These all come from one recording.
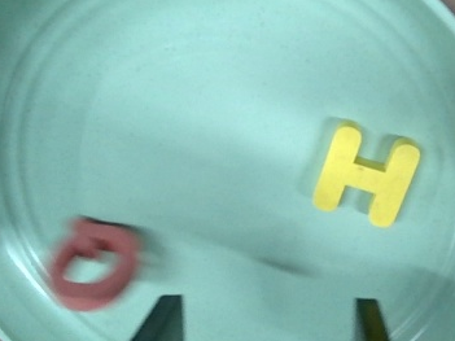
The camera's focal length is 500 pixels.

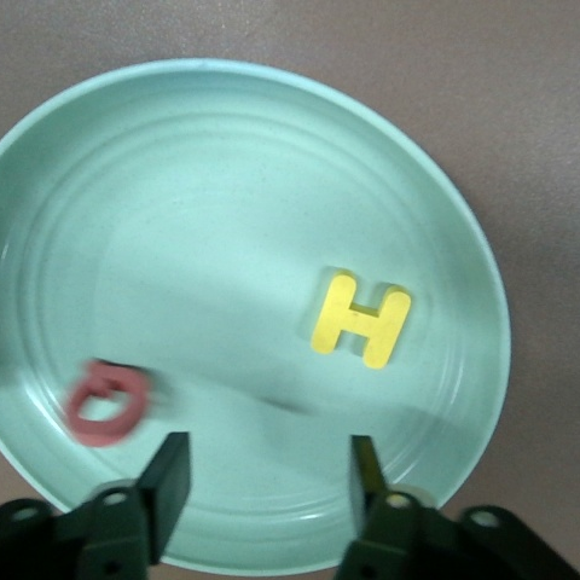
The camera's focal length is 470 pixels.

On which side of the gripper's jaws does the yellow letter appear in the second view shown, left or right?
right

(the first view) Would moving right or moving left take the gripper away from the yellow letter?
left

